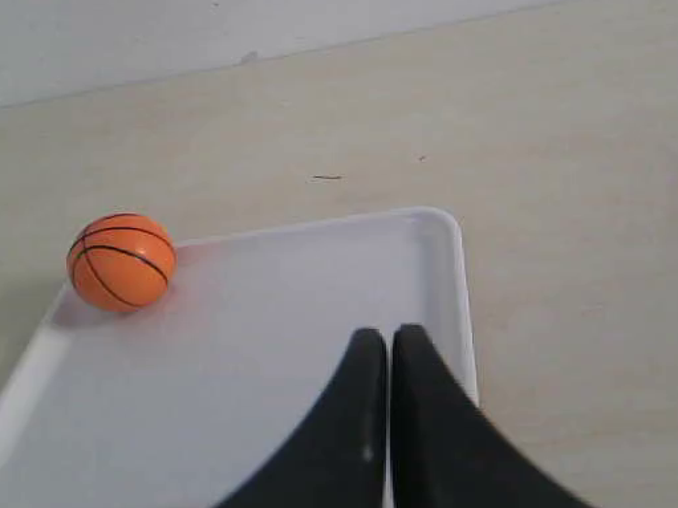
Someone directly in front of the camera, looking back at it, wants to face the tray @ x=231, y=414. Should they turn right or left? right
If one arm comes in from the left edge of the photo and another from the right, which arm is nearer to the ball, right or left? left
